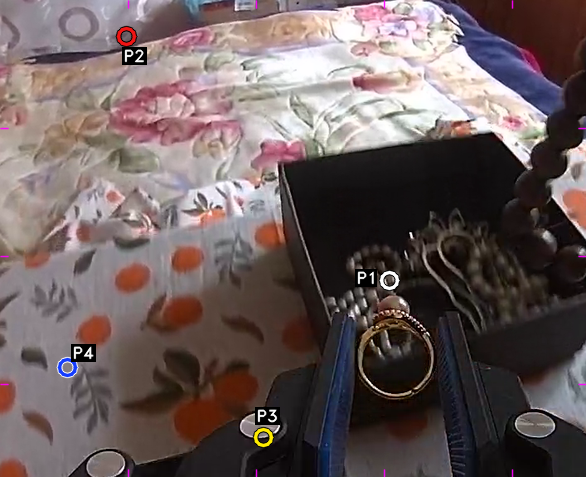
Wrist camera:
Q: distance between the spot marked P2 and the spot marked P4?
Straight line: 74.7 inches.
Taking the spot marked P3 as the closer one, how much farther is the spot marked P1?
By about 7.1 inches.
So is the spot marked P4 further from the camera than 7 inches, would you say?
Yep
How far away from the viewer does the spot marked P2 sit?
72.8 inches or so.
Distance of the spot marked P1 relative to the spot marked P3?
It's about 7.5 inches.
